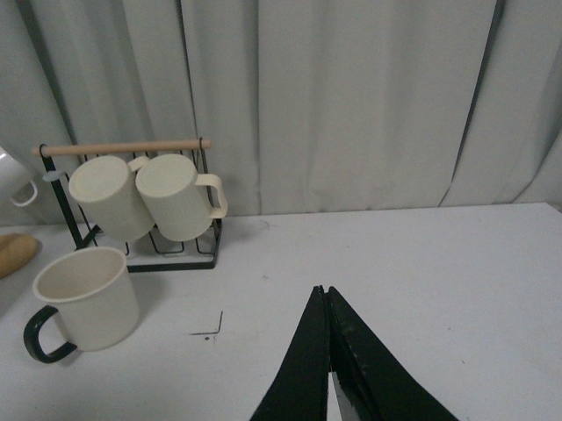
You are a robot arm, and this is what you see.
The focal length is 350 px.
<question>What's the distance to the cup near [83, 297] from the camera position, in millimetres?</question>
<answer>349</answer>
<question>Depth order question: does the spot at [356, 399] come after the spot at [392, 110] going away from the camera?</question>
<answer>no</answer>
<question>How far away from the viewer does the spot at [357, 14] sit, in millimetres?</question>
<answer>460</answer>
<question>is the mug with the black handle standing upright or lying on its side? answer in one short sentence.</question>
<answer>it's standing upright on the table.</answer>
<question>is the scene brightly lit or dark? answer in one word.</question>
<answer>bright</answer>
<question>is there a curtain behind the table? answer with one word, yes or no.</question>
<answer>yes</answer>
